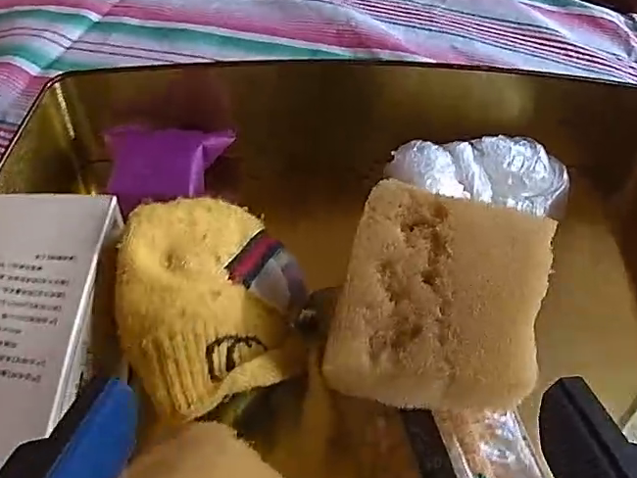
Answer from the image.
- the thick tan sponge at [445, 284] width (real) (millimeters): 55
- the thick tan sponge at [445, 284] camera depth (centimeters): 16.8
